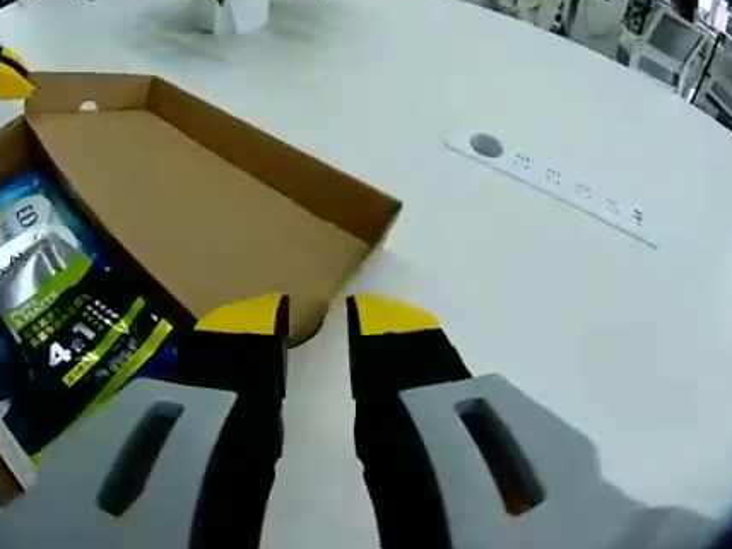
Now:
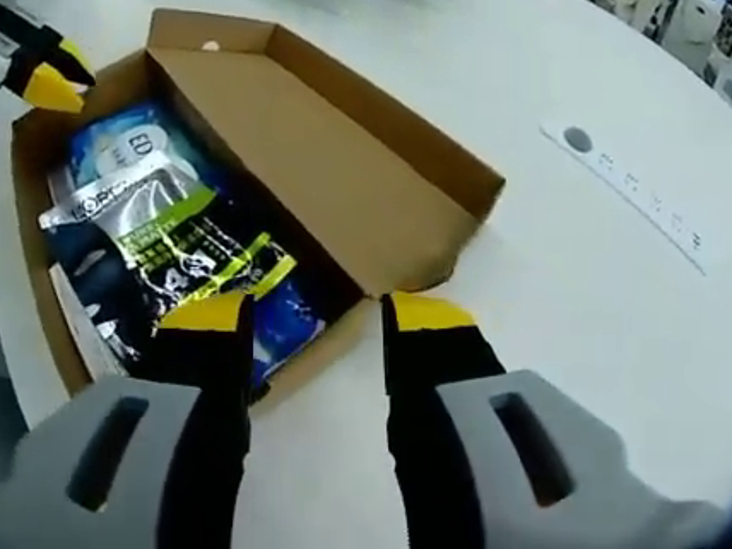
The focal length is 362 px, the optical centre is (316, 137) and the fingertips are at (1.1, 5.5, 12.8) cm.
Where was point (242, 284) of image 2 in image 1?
[120, 354]
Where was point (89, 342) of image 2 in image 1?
out of view
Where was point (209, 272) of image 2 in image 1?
[89, 344]
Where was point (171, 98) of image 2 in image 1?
[51, 166]
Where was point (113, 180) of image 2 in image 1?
[0, 255]
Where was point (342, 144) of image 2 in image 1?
[220, 194]
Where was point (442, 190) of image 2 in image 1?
[333, 224]
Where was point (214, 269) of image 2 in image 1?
[94, 340]
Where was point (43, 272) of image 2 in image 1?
out of view
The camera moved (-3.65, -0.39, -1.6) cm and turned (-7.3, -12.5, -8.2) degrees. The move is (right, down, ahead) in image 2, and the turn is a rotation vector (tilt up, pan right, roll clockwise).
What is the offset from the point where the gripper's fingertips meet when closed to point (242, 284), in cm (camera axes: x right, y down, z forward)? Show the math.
In image 1: (120, 354)
Lens distortion: too large to triangulate
Depth ≈ 18.4 cm
Right of the camera ≈ -4.1 cm
Down from the camera ≈ 8.1 cm
Offset = (right, down, depth) - fingertips = (-4.1, 8.1, 18.4) - (1.1, 5.5, 12.8) = (-5.2, 2.6, 5.6) cm
Between the fingers? no
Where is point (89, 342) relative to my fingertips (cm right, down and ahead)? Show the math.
In image 1: out of view, so can't triangulate
Depth ≈ 14.8 cm
Right of the camera ≈ -12.7 cm
Down from the camera ≈ 11.5 cm
Offset = (right, down, depth) - fingertips = (-12.7, 11.5, 14.8) - (1.1, 5.5, 12.8) = (-13.8, 6.0, 2.0) cm
Between the fingers? no
